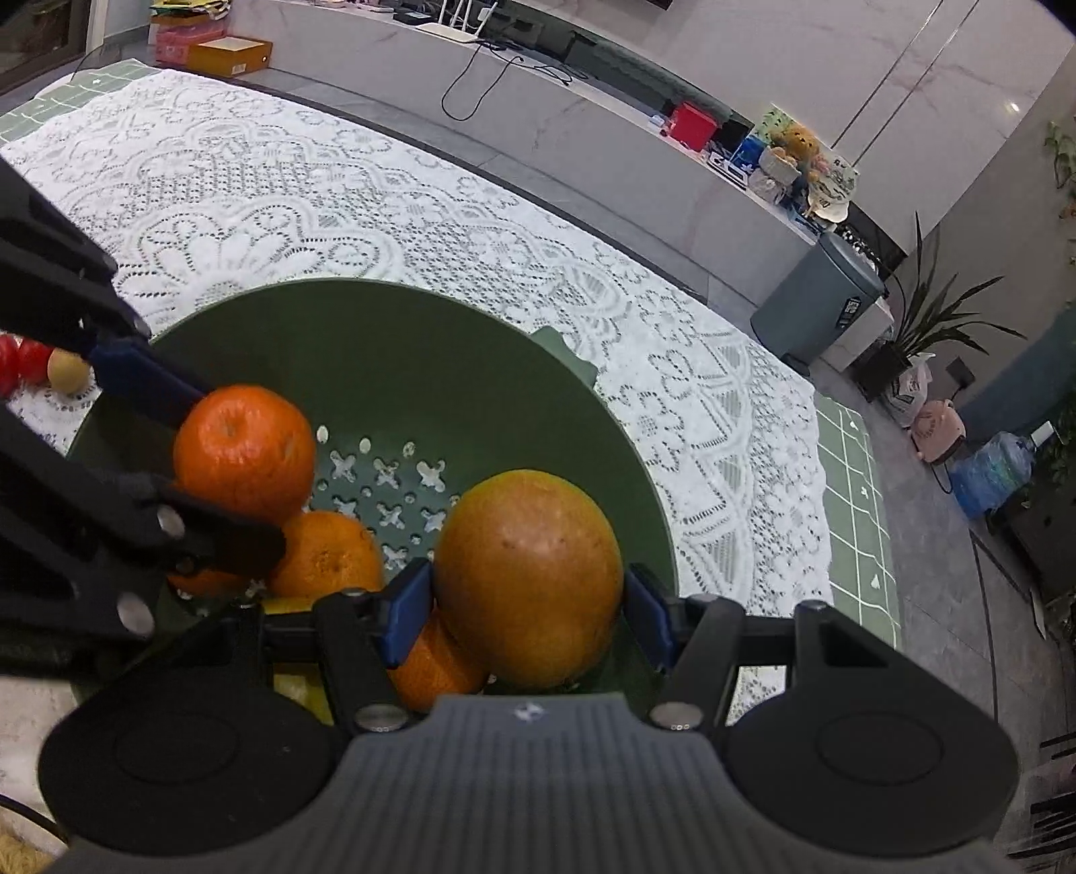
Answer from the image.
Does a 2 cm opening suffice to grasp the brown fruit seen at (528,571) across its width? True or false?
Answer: False.
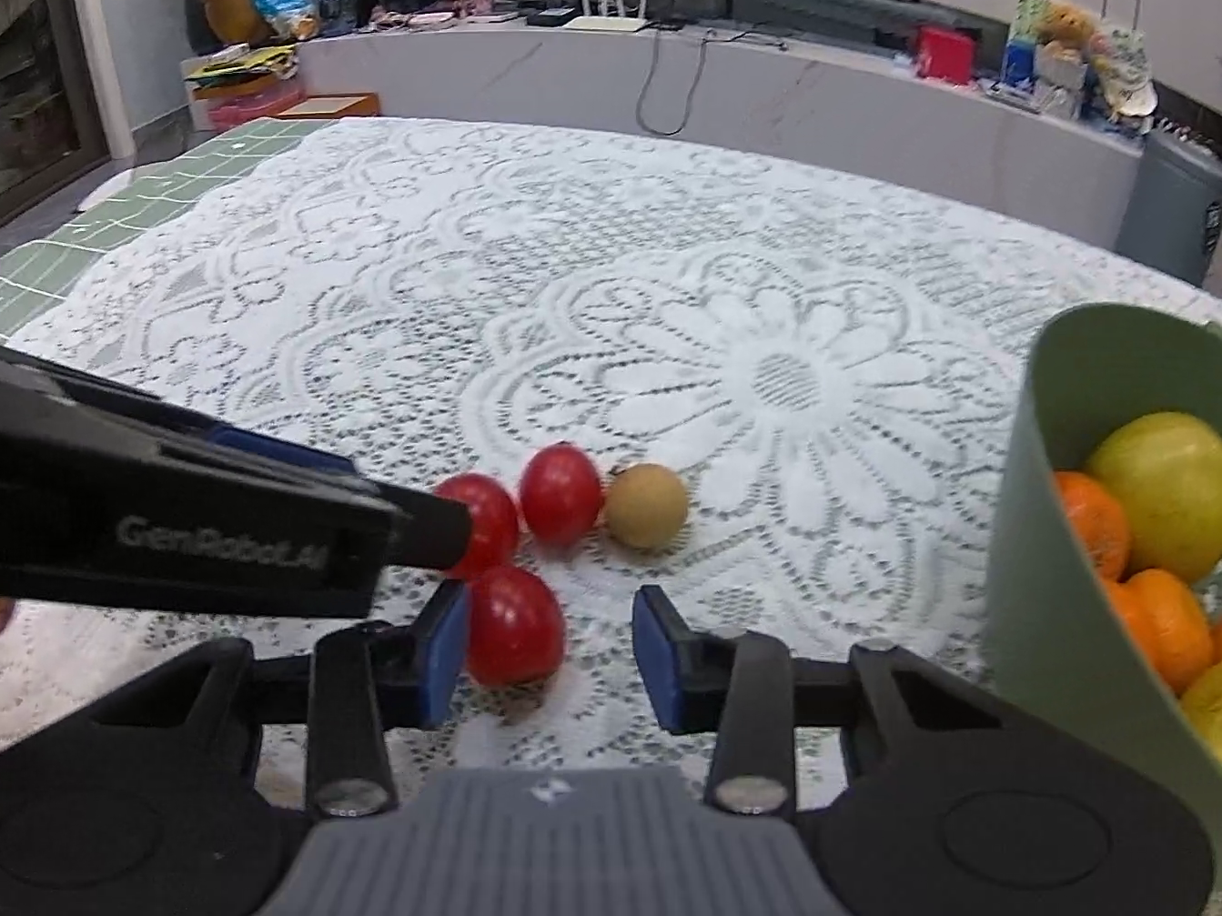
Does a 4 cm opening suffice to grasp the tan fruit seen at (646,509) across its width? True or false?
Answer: True.
